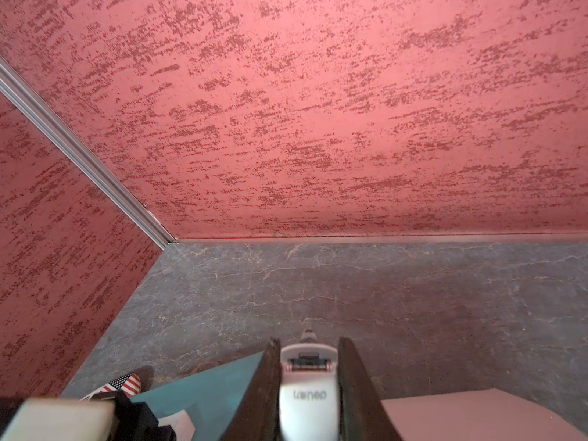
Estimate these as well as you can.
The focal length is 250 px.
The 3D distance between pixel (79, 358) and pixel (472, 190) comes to 0.893 metres.
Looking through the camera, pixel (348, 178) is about 0.446 metres away.
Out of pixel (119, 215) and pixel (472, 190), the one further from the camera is pixel (119, 215).
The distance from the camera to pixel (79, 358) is 0.607 metres.
